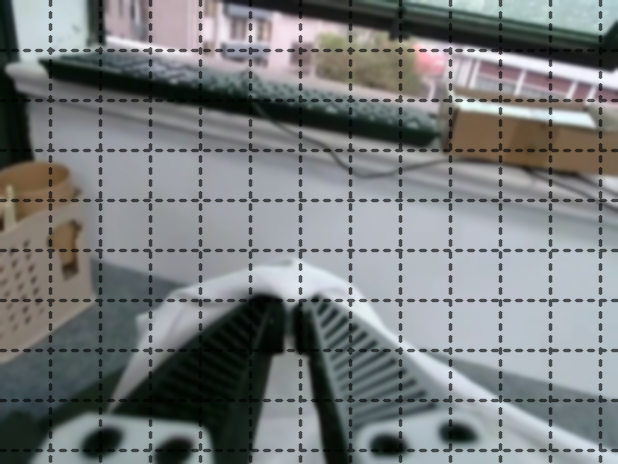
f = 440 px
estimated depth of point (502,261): 49.7 centimeters
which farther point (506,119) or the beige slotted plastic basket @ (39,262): the beige slotted plastic basket @ (39,262)
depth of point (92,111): 52.6 centimeters
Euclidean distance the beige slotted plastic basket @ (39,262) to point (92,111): 18.8 centimeters
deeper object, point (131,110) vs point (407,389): point (131,110)
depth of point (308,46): 74.1 centimeters
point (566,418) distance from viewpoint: 53.2 centimeters
